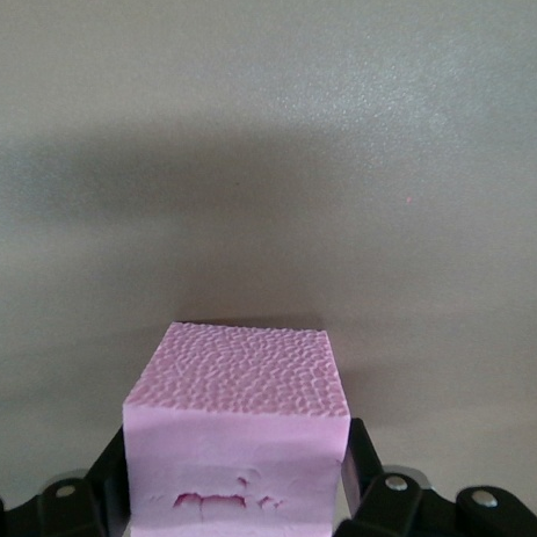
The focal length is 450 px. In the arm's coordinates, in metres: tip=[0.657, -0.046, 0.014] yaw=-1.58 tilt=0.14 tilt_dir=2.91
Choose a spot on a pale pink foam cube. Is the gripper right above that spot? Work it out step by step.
Pale pink foam cube: pixel (238, 415)
Where the gripper would land: (243, 436)
Error right in the image ~ 0.003 m
Error up in the image ~ 0.033 m
Image right, in the arm's axes = (cos(yaw), sin(yaw)) = (cos(-1.58), sin(-1.58)) = (-0.009, -1.000)
Image up, in the arm's axes = (-sin(yaw), cos(yaw)) = (1.000, -0.009)
Move = error right * image right + error up * image up = 0.003 * (-0.009, -1.000) + 0.033 * (1.000, -0.009) = (0.033, -0.003) m
Target = tip + move = (0.657, -0.046) + (0.033, -0.003) = (0.690, -0.049) m
Distance to move = sqrt(0.033**2 + (-0.003)**2) = 0.033 m
Lined up (within 0.02 m)? 0.033 >= 0.02, so no
